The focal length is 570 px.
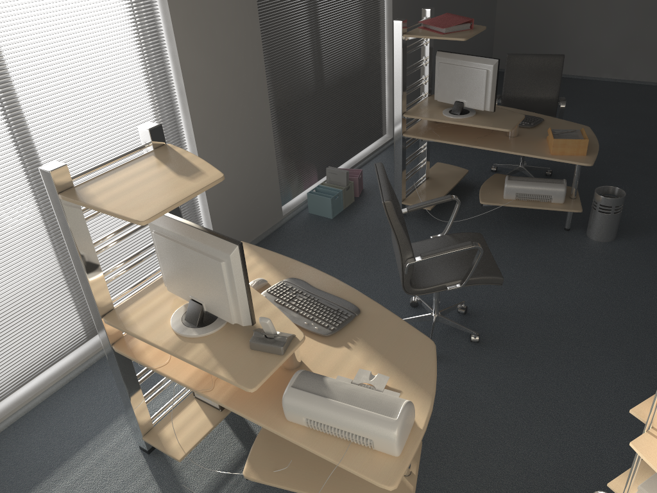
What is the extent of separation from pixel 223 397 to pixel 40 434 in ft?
4.86

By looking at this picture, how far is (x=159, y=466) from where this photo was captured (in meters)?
2.82

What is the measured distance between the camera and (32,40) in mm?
2923

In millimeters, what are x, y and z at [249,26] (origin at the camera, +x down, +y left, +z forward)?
(-1530, 547, 3961)

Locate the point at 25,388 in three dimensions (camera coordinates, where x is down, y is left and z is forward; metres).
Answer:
(0.82, 1.74, 3.27)

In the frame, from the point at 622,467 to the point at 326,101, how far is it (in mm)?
3652

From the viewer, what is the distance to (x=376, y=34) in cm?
555

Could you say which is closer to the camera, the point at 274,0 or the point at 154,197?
the point at 154,197

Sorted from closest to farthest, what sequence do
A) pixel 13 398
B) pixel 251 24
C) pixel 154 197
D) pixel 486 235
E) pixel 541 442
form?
pixel 154 197
pixel 541 442
pixel 13 398
pixel 251 24
pixel 486 235

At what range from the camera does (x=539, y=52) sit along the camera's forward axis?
793 centimetres

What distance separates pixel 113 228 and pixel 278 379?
5.82 feet

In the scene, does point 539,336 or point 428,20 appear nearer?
point 539,336

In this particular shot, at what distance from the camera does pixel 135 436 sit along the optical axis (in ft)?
9.81

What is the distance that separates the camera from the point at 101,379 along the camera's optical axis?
3.37 m

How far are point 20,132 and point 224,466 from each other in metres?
1.96

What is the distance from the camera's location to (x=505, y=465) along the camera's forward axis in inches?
106

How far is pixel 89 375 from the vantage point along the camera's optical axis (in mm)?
3405

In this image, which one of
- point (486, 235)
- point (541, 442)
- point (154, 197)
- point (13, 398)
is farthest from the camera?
point (486, 235)

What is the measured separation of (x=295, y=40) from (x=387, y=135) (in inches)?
78.8

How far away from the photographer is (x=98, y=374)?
3.41m

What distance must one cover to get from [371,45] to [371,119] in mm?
721

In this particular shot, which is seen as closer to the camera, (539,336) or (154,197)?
(154,197)

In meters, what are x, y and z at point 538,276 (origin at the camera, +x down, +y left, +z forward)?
(0.21, -1.46, 3.96)
